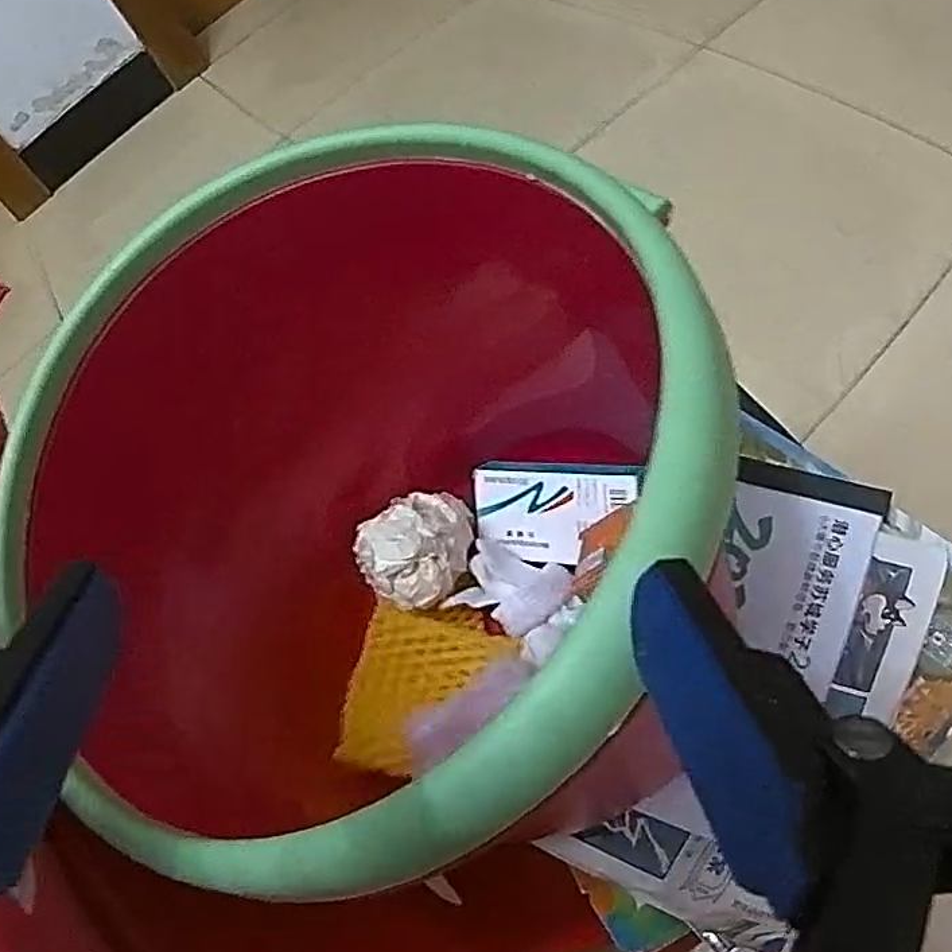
For the crumpled paper ball seen at x=408, y=548, the width is 0.063 meters.
Of the white carton seen at x=552, y=496 and the red basin seen at x=233, y=388, the camera is farther from the white carton.
